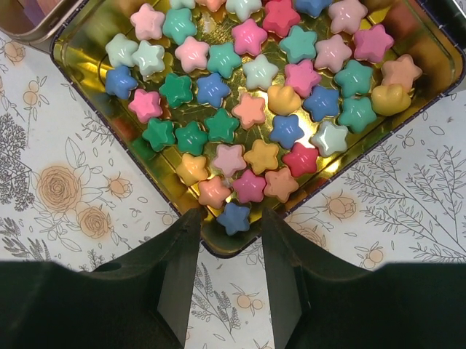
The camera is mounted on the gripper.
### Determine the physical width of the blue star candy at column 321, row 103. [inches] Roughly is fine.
1in

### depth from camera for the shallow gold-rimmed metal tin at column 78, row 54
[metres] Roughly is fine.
0.18m

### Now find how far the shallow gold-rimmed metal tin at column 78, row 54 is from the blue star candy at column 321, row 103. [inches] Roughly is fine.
6in

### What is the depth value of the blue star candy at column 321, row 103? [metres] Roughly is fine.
0.19m

